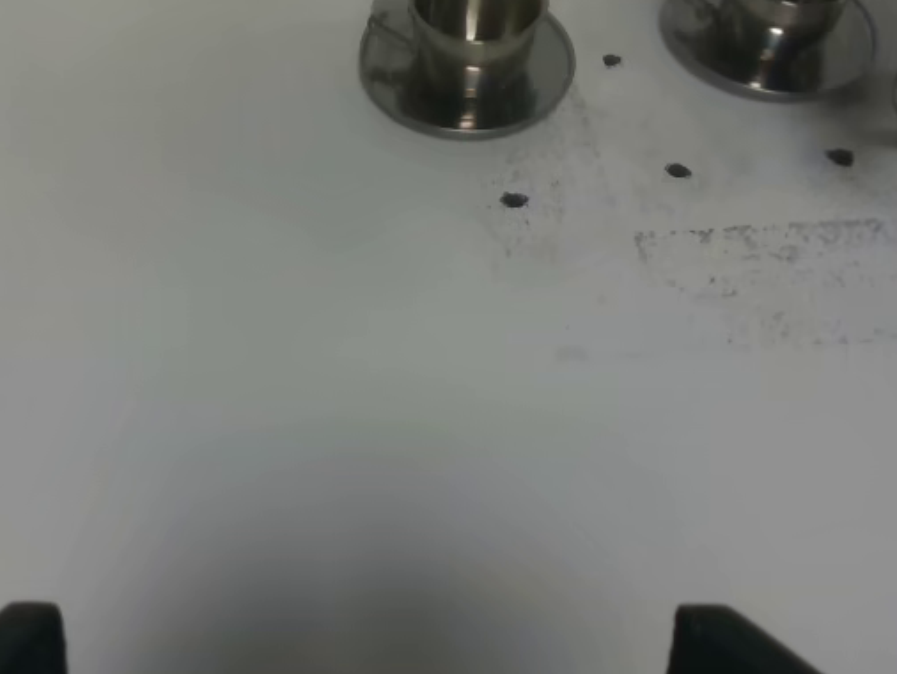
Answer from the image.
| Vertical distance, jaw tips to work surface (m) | 0.208 |
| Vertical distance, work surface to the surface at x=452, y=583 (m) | 0.000 |
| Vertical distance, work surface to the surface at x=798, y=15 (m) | 0.030 |
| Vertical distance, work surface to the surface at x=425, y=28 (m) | 0.035 |
